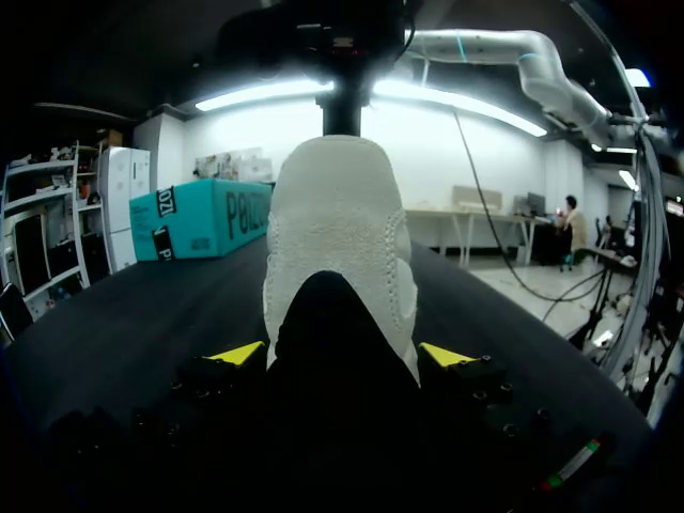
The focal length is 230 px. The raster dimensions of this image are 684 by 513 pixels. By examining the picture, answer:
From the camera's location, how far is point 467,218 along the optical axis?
9.167 feet

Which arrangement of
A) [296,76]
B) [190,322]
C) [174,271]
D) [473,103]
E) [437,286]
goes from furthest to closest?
[473,103] → [296,76] → [174,271] → [437,286] → [190,322]

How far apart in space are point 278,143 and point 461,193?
108.74 inches

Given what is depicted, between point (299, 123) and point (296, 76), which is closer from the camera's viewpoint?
point (296, 76)

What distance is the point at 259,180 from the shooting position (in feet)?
8.752

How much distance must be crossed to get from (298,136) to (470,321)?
10.665ft

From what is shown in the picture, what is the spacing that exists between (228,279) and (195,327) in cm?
13.0

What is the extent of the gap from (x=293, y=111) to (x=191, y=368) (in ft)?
11.457

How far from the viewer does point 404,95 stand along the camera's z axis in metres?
2.581

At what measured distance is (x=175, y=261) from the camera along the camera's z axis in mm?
386

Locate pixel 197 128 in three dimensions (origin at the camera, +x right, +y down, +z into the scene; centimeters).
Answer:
(-238.5, -218.4, 264.7)

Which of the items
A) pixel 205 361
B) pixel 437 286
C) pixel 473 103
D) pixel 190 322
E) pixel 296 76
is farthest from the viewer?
pixel 473 103

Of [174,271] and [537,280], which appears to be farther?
[537,280]

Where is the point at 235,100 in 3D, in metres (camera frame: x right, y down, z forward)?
(-1.519, -2.285, 2.331)

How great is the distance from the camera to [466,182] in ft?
9.664

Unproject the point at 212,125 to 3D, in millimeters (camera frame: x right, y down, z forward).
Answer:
(-2073, -2166, 2657)

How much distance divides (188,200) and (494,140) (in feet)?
13.848

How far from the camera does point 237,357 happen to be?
0.083m

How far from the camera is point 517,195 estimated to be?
2.979 meters

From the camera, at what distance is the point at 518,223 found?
2968 millimetres

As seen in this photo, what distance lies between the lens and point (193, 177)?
282.5 centimetres

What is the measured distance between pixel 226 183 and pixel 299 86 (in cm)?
281.1

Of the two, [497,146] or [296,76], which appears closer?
[296,76]
